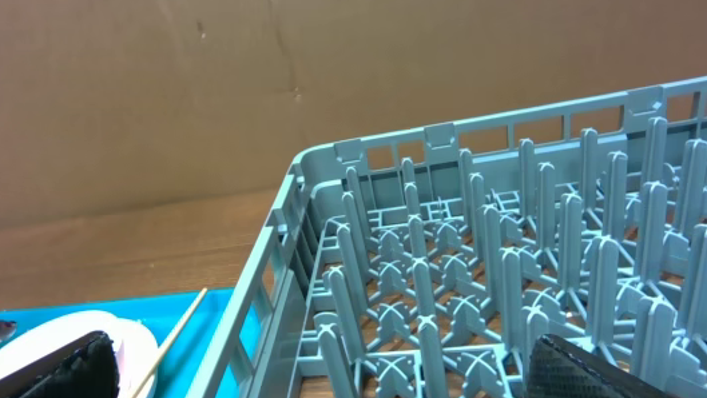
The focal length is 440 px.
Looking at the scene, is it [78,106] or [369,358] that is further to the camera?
[78,106]

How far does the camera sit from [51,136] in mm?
644

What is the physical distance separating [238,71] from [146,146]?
19.7 cm

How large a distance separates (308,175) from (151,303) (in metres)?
0.205

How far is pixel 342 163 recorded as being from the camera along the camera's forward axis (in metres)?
0.463

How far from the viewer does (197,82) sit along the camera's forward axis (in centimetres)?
58.2

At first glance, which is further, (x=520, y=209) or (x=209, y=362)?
(x=520, y=209)

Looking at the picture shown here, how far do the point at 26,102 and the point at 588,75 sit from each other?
2.575 ft

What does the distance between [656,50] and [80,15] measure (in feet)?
2.354

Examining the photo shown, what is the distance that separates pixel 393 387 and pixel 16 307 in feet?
1.564

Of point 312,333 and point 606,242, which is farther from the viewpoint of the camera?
point 312,333

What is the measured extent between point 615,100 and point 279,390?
0.387m

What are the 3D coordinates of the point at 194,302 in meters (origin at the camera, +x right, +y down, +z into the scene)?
(-0.148, 0.096, 0.393)

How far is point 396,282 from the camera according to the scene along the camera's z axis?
371 millimetres

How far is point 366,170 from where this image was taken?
0.464 m

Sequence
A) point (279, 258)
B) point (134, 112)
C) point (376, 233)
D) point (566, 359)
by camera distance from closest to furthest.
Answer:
point (566, 359), point (279, 258), point (376, 233), point (134, 112)

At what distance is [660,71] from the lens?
53.0cm

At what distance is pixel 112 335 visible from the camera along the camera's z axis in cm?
34.0

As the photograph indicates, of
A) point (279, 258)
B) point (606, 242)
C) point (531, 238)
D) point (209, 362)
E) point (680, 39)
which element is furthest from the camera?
point (680, 39)

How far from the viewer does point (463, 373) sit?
0.926 feet

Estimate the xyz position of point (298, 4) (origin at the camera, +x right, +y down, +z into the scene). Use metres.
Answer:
(-0.068, -0.238, 0.526)

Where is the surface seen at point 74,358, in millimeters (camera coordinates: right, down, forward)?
(-52, 30, 77)

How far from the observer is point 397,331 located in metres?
0.325
